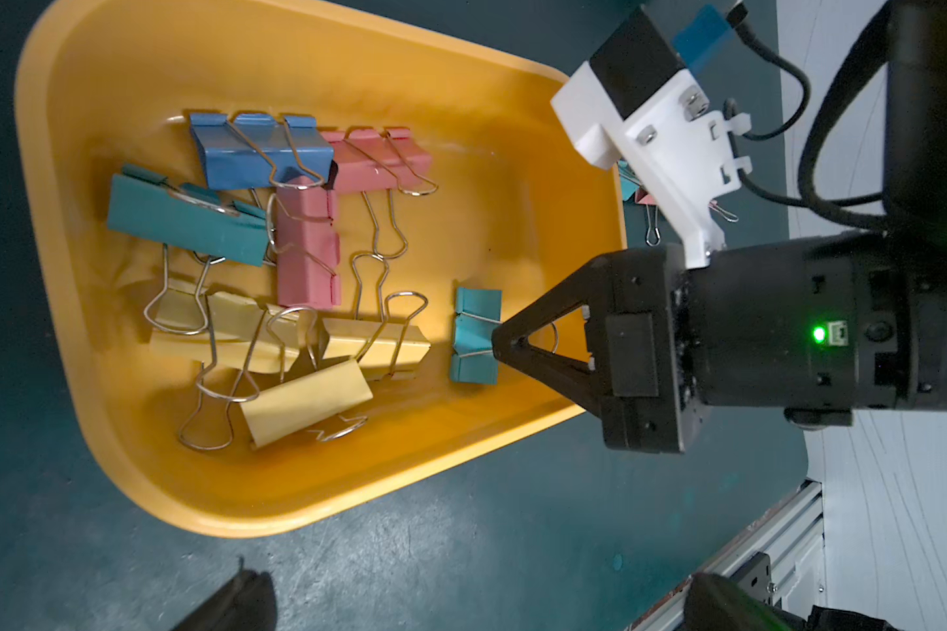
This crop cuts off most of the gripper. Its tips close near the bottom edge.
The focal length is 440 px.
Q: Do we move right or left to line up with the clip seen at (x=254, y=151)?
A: Pretty sure it's left.
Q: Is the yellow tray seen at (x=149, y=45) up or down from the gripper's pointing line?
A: In the tool frame, pointing straight at the yellow tray seen at (x=149, y=45) requires the gripper to move up.
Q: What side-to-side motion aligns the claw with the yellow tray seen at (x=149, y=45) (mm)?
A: For the yellow tray seen at (x=149, y=45): 105 mm to the left.
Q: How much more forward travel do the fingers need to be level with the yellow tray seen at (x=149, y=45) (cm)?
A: That'd be 10.2 cm.
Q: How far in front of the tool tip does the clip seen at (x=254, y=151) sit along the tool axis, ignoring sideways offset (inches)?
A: 5.0 in.
